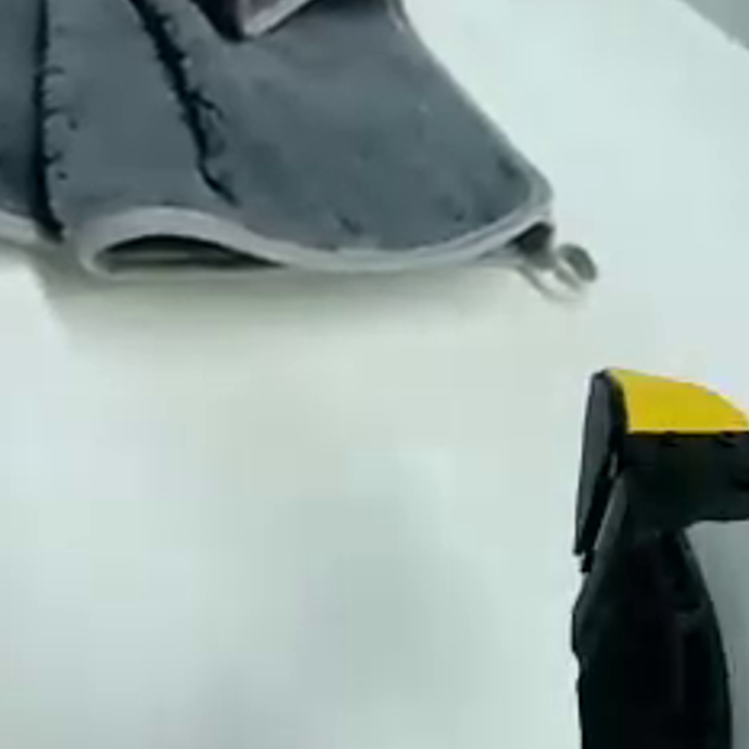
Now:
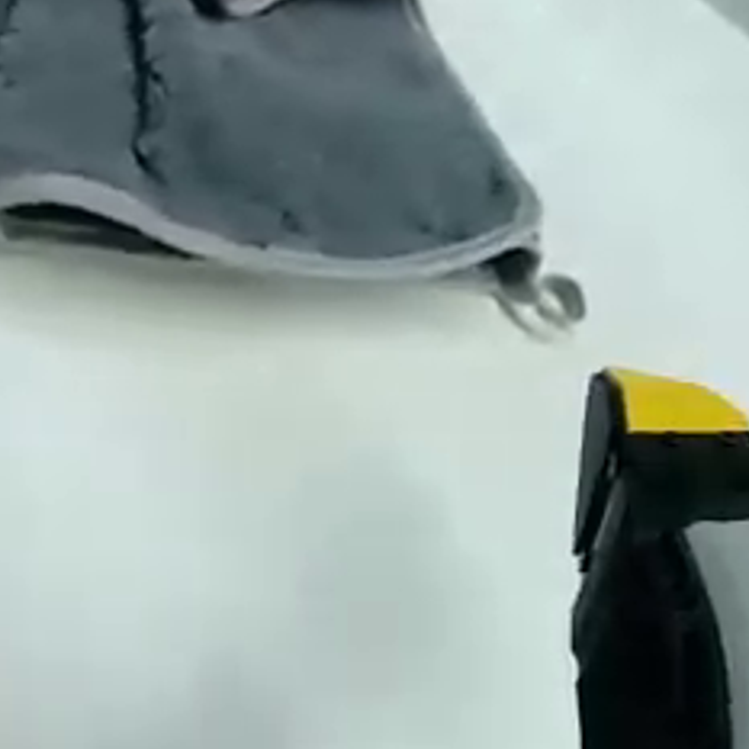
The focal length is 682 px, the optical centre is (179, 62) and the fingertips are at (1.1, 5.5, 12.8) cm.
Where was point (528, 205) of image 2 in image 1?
[539, 186]
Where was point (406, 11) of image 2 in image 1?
[391, 15]
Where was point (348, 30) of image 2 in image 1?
[345, 39]
